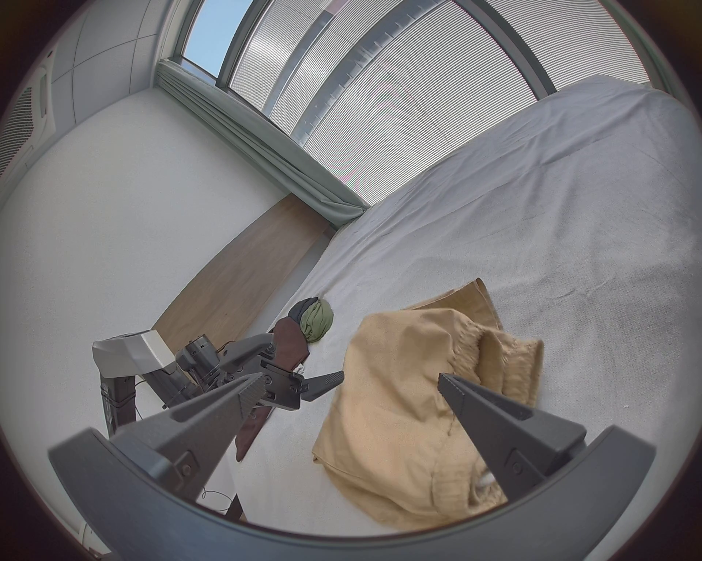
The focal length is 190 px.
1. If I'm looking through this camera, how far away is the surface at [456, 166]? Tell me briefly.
The camera is 58.8 cm from the surface at [456, 166].
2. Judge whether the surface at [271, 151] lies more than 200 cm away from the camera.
no
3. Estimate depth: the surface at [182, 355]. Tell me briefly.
It's 19.9 cm away.
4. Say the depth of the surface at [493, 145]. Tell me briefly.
It's 46.5 cm away.
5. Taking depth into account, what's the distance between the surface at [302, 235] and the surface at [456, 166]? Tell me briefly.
They're about 100.7 cm apart.
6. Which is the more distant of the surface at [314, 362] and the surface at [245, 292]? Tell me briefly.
It would be the surface at [245, 292].
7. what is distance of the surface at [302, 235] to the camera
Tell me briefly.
Roughly 127.3 cm.
